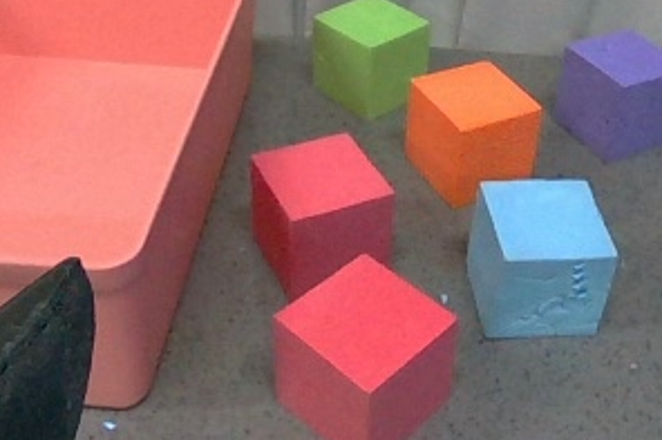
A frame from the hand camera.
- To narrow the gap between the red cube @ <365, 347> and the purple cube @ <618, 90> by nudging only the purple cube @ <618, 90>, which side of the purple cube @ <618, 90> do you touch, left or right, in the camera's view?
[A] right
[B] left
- [A]
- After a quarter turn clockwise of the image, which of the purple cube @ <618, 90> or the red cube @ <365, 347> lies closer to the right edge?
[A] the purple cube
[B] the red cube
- [A]
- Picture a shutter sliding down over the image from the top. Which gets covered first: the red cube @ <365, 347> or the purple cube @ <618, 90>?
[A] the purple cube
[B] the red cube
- [A]
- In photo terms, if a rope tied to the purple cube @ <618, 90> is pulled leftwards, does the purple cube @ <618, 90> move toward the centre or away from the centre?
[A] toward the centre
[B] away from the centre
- [A]
